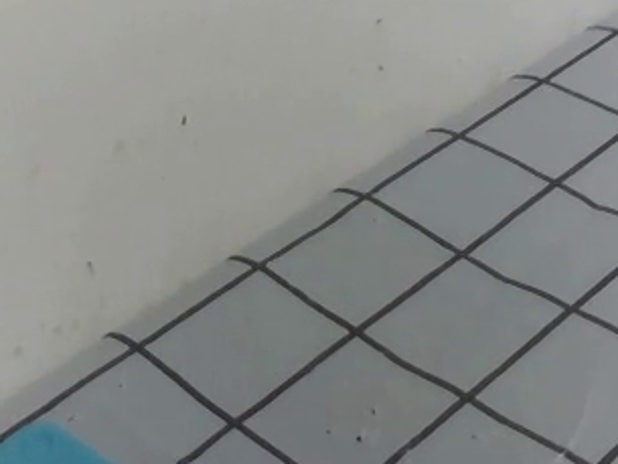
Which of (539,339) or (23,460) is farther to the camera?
(539,339)

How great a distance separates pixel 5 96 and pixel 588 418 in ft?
0.556

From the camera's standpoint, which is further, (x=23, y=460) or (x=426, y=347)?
(x=426, y=347)

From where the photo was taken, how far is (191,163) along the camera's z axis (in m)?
0.342

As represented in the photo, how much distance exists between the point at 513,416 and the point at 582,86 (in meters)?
0.168

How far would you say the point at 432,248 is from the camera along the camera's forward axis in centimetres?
38.5

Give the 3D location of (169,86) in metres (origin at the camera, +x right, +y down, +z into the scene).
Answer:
(-0.036, -0.038, 0.322)

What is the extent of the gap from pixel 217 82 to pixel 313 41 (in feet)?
0.117

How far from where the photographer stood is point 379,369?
0.343m

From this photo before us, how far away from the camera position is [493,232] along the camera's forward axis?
15.36 inches

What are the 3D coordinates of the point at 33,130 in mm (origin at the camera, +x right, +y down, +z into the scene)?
(-66, -24, 296)

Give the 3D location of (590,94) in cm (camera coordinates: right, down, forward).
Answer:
(10.1, -4.9, 44.8)

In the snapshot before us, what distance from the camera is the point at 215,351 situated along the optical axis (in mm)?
348

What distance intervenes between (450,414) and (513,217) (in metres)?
0.089

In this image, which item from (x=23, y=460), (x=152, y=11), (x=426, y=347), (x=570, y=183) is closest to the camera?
(x=23, y=460)

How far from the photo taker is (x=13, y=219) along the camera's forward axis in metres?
0.304

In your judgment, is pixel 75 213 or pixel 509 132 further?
pixel 509 132

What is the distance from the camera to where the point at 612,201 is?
401 millimetres

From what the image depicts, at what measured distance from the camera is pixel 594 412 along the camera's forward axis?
12.84 inches

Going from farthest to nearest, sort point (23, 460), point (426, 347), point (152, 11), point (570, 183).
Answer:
point (570, 183), point (426, 347), point (152, 11), point (23, 460)

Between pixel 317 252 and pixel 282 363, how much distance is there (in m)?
0.050

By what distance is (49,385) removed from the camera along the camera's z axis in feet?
1.106

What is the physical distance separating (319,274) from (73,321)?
0.256 feet
